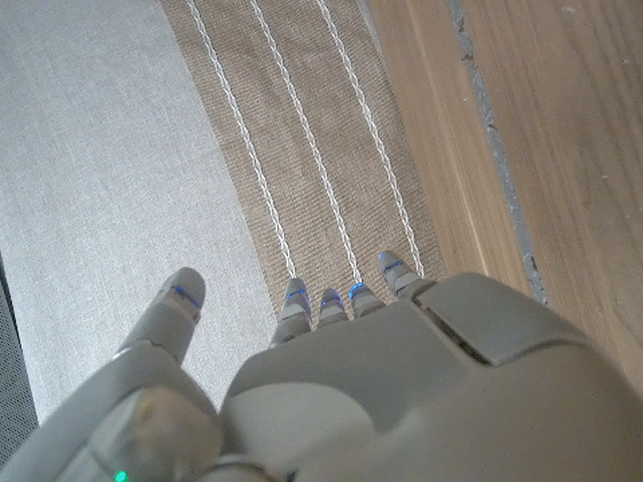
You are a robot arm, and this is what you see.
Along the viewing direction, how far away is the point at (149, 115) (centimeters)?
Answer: 57.3
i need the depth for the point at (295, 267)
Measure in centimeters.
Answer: 52.8
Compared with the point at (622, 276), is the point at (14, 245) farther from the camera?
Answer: Yes
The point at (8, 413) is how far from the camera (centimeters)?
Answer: 93.8
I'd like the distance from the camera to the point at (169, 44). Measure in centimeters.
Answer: 57.4
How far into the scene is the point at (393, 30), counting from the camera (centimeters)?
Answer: 43.1
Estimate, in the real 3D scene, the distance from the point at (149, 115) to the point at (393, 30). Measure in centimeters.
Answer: 45.5
